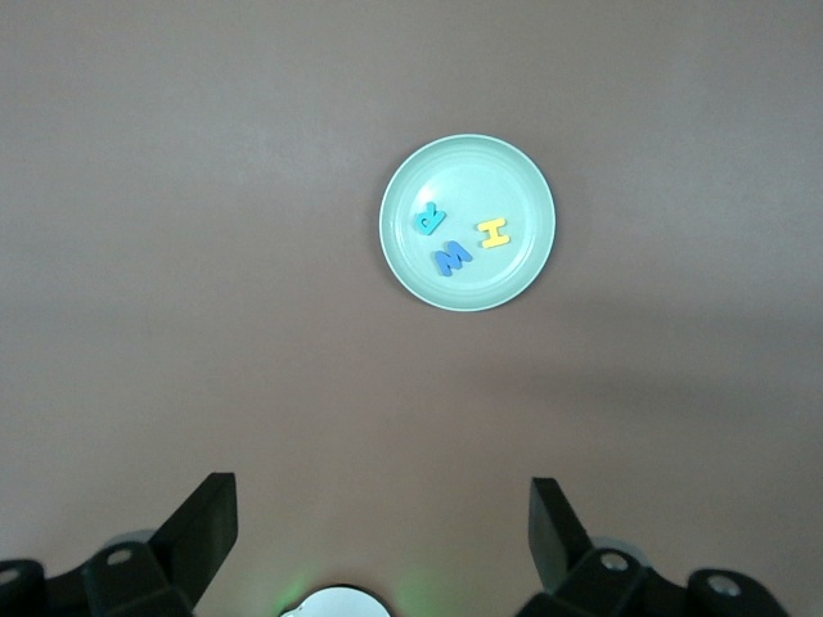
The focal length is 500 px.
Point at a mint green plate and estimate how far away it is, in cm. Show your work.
Location: (476, 179)
Edges: (379, 223), (554, 223)
Span in the image = 554 − 379 = 175 px
Physical span ≈ 19.9 cm
Depth = focal length × physical span / span in the image = 500 × 19.9 / 175 = 56.9 cm
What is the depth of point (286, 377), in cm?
64.5
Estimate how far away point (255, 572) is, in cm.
70.6
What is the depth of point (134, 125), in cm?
59.2
